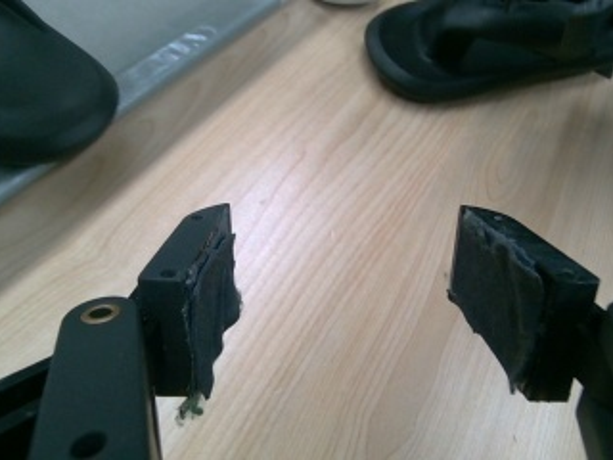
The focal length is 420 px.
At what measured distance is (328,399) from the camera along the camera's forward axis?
212 mm

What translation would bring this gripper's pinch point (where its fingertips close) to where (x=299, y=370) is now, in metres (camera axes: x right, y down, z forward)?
(-0.012, 0.071, 0.104)

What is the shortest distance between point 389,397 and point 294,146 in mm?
170

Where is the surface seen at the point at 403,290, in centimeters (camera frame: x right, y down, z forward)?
(5.8, 3.7, 25.2)

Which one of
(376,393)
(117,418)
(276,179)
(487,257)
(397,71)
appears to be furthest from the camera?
(397,71)

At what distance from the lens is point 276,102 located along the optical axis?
1.003ft

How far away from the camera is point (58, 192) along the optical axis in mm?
235

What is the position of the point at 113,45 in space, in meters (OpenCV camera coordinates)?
(-0.137, -0.132, 0.293)

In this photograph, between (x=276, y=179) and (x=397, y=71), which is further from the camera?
(x=397, y=71)

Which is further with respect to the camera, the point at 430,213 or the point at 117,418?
the point at 430,213

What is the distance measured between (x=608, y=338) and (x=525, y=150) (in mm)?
314

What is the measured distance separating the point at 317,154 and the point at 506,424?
0.20 metres

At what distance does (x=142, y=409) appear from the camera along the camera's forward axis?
52mm

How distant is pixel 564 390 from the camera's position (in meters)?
0.08

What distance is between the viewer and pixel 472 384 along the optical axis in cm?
23.3

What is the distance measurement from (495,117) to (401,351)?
228 millimetres

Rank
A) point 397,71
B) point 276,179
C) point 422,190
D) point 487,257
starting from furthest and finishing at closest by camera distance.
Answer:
point 397,71 → point 422,190 → point 276,179 → point 487,257

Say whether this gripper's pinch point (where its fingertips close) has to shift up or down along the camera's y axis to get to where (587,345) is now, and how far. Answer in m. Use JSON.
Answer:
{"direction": "down", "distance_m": 0.018}

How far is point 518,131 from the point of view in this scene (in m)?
0.35

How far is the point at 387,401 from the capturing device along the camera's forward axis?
0.716 ft

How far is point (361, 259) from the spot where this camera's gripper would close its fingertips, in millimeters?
147

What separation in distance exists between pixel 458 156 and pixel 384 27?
12.6 centimetres

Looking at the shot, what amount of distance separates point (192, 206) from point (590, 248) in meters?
0.28

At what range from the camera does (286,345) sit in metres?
0.22

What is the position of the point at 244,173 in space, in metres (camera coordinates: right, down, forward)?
(-0.040, -0.036, 0.269)

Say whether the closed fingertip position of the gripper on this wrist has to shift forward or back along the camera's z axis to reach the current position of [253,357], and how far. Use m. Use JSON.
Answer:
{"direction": "forward", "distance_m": 0.103}

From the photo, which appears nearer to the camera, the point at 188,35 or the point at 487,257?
the point at 487,257
